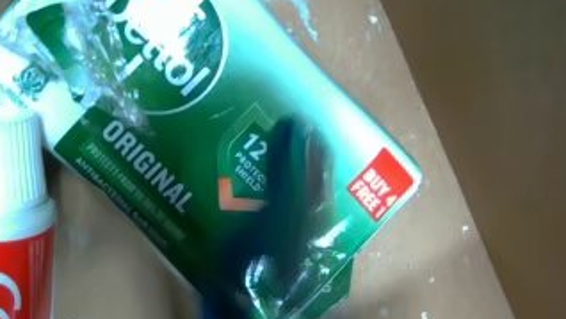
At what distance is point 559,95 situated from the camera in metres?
0.10

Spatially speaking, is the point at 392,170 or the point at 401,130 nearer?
the point at 392,170

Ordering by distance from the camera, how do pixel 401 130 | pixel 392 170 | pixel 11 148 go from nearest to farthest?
pixel 11 148, pixel 392 170, pixel 401 130

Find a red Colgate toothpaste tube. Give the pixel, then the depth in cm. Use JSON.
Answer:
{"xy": [2, 314], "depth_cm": 10.8}

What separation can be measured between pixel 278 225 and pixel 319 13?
5.7 centimetres

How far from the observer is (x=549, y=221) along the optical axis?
4.80 inches

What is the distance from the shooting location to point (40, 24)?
4.33 inches

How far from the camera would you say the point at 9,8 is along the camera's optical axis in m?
0.11

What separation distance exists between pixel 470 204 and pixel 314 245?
53 mm

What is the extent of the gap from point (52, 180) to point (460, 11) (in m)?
0.10

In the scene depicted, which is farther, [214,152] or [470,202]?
[470,202]

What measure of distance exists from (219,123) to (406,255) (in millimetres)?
69

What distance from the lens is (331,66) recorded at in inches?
5.85

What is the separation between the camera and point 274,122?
11.9 centimetres

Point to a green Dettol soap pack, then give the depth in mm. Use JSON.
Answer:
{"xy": [153, 66], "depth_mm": 113}

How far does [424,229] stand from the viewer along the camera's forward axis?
15.7 centimetres

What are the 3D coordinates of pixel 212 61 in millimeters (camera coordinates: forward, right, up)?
(115, -14, 19)

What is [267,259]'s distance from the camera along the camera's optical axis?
0.394ft

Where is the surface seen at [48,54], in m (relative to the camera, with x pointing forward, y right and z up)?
(0.111, -0.046, 0.021)
